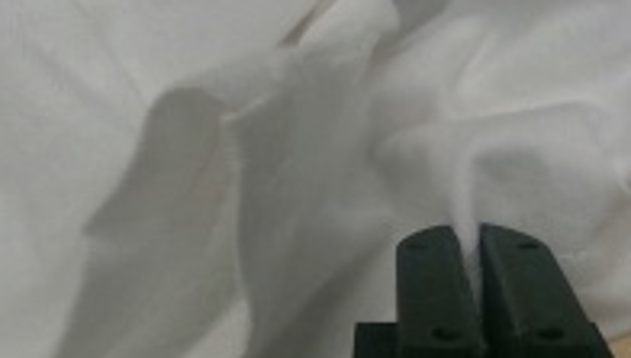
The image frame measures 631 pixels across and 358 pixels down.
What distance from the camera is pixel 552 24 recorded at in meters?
0.137

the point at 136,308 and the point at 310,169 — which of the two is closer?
the point at 136,308

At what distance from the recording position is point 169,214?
11.5 cm

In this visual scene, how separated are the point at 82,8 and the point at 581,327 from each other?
4.98 inches

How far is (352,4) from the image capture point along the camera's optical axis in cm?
15.1

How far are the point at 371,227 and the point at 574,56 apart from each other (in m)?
0.054

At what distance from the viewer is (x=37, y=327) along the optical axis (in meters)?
0.102

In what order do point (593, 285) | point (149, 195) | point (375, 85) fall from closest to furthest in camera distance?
1. point (593, 285)
2. point (149, 195)
3. point (375, 85)

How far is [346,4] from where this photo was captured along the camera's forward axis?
5.98 inches

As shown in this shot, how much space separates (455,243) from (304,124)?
42 millimetres

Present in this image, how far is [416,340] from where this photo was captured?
7.5 cm

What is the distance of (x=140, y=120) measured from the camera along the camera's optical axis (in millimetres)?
134

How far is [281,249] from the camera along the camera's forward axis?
10.9cm

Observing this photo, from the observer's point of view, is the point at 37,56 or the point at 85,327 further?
the point at 37,56

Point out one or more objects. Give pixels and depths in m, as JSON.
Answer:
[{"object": "white T-shirt", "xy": [194, 114], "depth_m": 0.126}]

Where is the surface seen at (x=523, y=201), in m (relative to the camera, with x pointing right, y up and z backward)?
(0.033, -0.004, -0.108)

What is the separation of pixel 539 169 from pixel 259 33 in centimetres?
7.2

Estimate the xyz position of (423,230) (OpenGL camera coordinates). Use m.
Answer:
(0.017, -0.008, -0.107)
